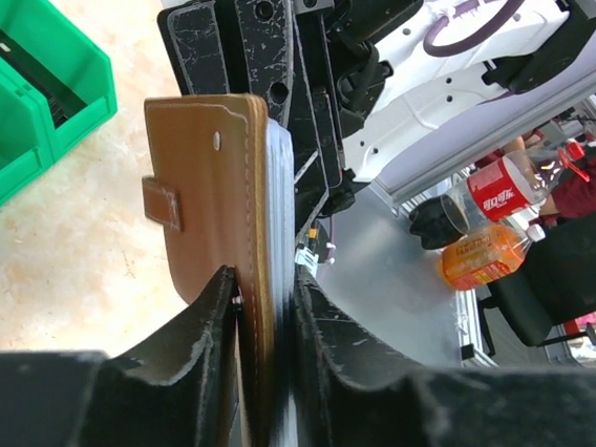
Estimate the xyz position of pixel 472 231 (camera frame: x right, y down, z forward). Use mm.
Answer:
(361, 16, 972)

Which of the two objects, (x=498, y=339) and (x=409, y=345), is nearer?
(x=409, y=345)

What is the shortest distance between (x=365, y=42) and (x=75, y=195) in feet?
1.09

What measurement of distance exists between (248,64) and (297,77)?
0.03 metres

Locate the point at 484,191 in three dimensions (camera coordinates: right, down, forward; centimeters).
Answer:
(34.9, -6.0, 88.0)

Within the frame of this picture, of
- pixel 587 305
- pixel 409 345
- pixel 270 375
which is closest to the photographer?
pixel 270 375

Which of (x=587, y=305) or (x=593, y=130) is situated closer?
(x=593, y=130)

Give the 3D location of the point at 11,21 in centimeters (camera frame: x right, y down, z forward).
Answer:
(-30.7, -21.6, 45.5)

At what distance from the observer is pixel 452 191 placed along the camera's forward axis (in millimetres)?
953

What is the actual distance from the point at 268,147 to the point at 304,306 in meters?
0.04

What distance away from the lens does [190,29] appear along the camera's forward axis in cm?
18.5

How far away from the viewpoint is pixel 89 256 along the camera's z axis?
43.8 cm

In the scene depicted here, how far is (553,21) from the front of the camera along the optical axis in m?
0.39

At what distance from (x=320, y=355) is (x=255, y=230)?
4.5 cm

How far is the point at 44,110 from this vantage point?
0.39 metres

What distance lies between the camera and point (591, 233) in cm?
264.8

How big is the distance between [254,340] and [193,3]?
0.14 meters

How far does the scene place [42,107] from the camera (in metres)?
0.39

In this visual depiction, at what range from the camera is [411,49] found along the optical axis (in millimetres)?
360

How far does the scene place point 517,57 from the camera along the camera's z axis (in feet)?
1.47

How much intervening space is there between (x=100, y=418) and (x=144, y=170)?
0.54 meters

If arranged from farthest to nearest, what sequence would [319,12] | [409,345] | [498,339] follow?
[498,339] > [409,345] > [319,12]

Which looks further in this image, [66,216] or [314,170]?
[66,216]
